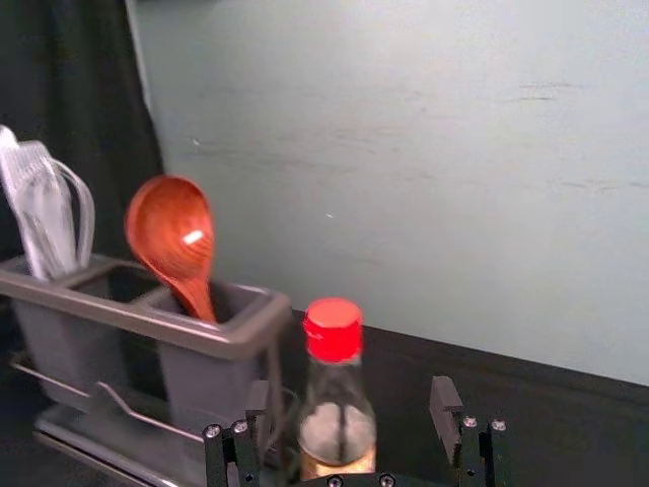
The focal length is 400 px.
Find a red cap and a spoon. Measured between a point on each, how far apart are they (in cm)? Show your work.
Red cap: at (335, 320), depth ≈ 20.7 cm
Spoon: at (169, 235), depth ≈ 25.7 cm
Difference across the image ≈ 11.4 cm
Depth difference = 25.7 - 20.7 = 5.0 cm
Straight-line distance = sqrt(difference across the image^2 + depth difference^2) = sqrt(11.4^2 + 5.0^2) = 12.4 cm
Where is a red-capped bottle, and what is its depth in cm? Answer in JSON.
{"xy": [337, 416], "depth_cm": 22.0}
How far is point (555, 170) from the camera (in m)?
0.631
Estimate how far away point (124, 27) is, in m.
0.813
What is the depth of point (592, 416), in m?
0.363
